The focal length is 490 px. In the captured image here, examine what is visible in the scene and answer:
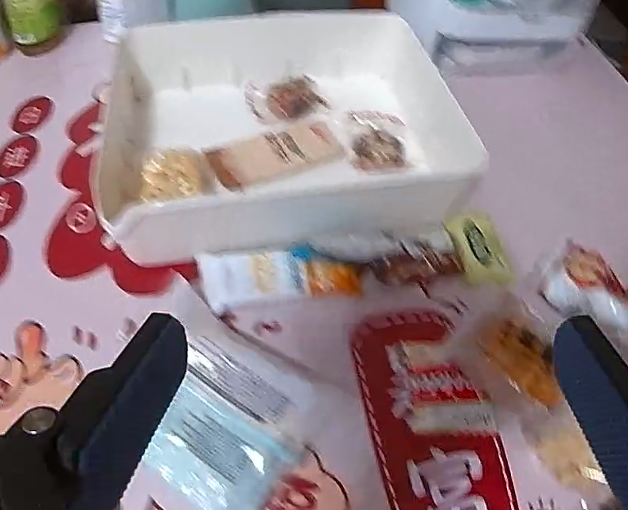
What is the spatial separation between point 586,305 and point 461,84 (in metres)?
0.340

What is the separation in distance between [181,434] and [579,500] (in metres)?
0.299

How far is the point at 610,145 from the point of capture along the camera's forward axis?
1.769ft

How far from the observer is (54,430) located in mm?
75

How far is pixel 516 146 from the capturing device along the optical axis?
52.1cm

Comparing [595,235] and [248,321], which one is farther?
[595,235]

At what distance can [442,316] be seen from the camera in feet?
1.304

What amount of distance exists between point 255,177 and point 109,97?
0.520 ft

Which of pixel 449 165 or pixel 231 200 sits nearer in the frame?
pixel 231 200

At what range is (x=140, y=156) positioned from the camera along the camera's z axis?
0.467 meters

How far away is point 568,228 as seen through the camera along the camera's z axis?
0.459 m

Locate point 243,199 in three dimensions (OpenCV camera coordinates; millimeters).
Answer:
(-50, -39, 346)

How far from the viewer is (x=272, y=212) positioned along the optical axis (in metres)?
0.367

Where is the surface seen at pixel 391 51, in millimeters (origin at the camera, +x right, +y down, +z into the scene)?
(87, -233, 523)

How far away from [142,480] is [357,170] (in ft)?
1.122

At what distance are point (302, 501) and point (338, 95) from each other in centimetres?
42.3

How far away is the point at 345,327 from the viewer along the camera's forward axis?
389mm

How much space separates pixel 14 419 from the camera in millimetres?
317

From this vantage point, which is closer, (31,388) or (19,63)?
(31,388)

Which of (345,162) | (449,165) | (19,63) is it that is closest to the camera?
(449,165)

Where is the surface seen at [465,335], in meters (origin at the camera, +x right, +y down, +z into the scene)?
(0.108, 0.060, 0.341)

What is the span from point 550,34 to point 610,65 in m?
0.226

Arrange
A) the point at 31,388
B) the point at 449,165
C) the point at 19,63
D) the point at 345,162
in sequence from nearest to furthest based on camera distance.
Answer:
the point at 31,388 → the point at 449,165 → the point at 345,162 → the point at 19,63
